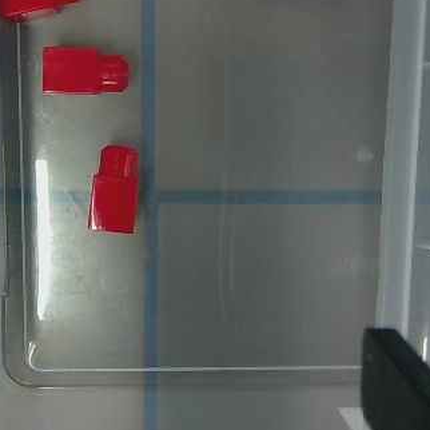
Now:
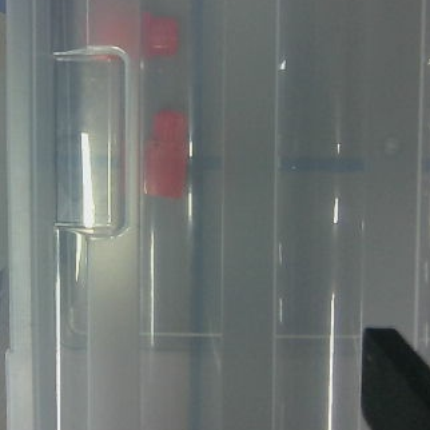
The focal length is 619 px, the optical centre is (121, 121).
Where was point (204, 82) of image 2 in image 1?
[156, 116]
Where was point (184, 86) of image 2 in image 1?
[136, 120]
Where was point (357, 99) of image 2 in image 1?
[303, 132]
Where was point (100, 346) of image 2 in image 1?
[54, 384]
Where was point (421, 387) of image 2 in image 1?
on the gripper
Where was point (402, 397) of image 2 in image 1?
on the gripper
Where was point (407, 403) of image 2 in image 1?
on the gripper
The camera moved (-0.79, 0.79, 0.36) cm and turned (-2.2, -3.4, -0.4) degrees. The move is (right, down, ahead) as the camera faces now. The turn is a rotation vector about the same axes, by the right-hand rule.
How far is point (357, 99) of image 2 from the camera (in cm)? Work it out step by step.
In image 1: (303, 132)
Lens distortion: small
Corrected for the turn = (303, 132) rotated by (2.2, 3.4, 0.4) degrees = (344, 110)
Disparity in x = 344 - 357 = -13 px
Pixels from centre = 344 - 121 = 223 px
Depth = (focal length * move right - pixels from centre * move ahead) / disparity = (619 * (-0.79) - 223 * 0.36) / (-13) = (-489.01 - 80.28) / (-13) = -569.29 / (-13) = 43.8 cm
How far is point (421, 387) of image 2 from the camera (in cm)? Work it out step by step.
In image 1: it moves with the camera, so can't triangulate
Depth ≈ 11.7 cm
